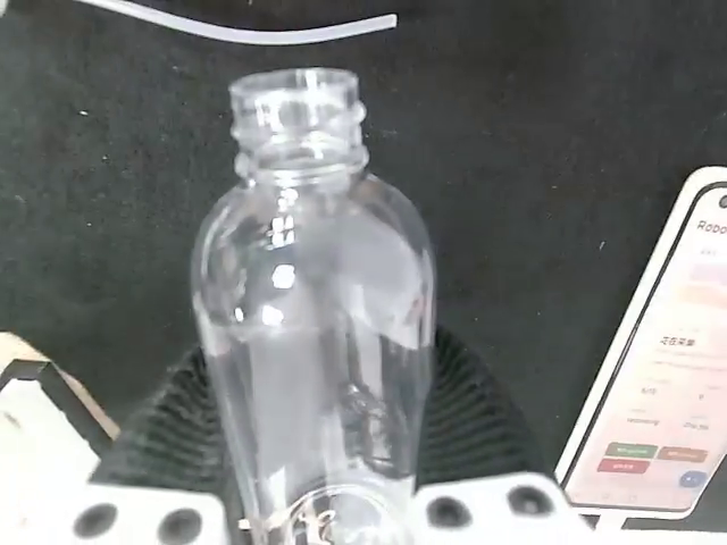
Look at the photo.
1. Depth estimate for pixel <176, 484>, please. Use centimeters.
8 cm
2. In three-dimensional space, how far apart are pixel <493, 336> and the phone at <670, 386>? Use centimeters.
8 cm
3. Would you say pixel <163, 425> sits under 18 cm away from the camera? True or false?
True
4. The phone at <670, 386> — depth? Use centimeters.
21 cm
